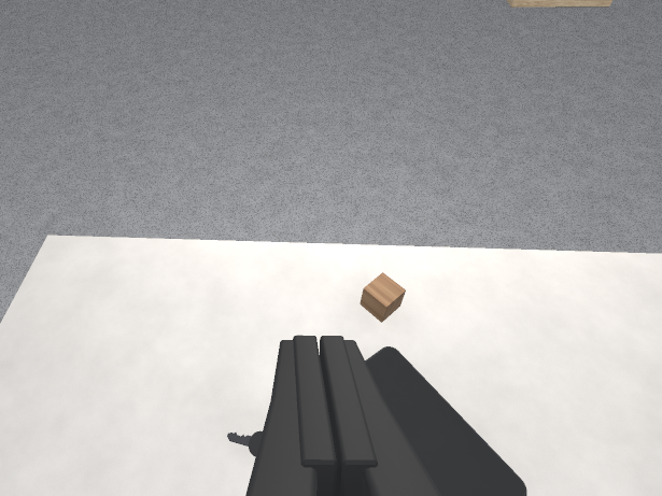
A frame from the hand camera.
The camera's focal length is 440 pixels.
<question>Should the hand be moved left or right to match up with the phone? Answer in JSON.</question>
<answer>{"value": "right"}</answer>
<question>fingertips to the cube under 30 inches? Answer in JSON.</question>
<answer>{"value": true}</answer>
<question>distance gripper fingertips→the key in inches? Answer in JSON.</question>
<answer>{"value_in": 11.8}</answer>
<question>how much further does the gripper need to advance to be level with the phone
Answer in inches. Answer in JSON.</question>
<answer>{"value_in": 8.2}</answer>
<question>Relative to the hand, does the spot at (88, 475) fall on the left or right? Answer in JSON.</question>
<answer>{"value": "left"}</answer>
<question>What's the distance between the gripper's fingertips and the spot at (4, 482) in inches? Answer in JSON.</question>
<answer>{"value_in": 15.0}</answer>
